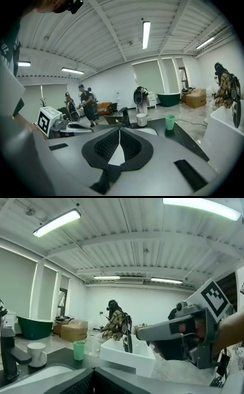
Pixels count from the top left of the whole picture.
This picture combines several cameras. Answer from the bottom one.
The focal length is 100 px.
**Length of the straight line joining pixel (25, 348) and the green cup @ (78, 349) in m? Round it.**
About 2.2 m, straight-line.

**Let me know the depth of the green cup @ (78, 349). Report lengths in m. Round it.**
Looks like 0.4 m.

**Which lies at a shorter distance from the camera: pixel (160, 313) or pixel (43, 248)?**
The closer one is pixel (43, 248).

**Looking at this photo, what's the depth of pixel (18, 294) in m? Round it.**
2.0 m.

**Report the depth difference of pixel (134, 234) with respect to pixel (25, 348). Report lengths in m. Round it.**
1.0 m behind.

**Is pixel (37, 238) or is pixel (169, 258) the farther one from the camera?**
My answer is pixel (169, 258).

